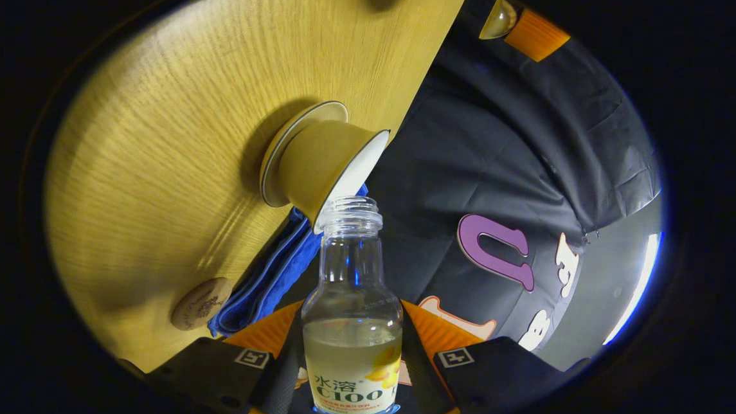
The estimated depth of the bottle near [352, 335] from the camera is 8.3 cm.
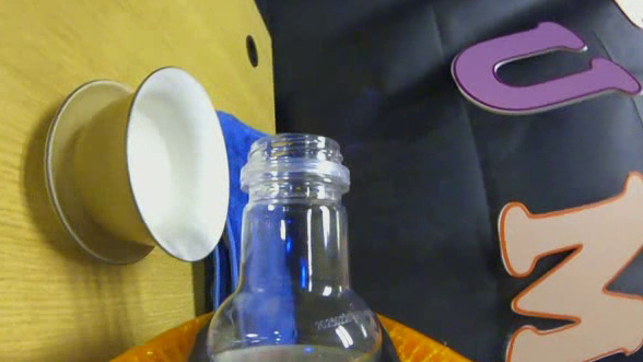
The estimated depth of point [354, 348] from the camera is 9.9 cm.
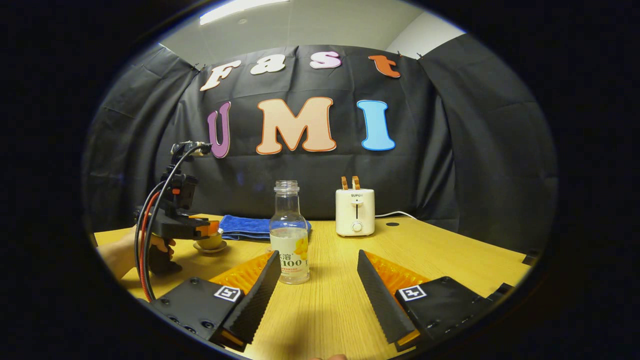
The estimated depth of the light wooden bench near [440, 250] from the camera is 27.5 cm.
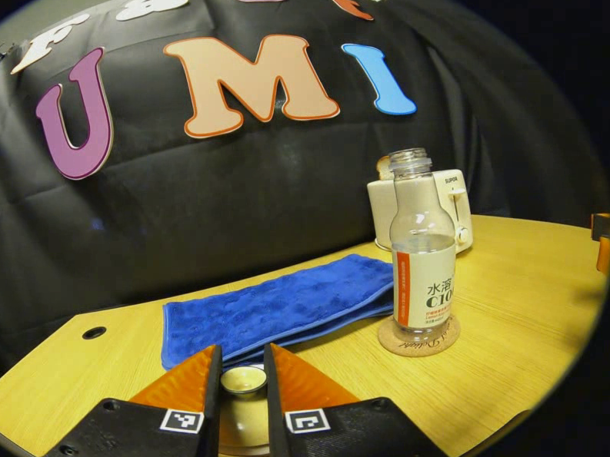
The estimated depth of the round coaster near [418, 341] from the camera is 19.6 cm.
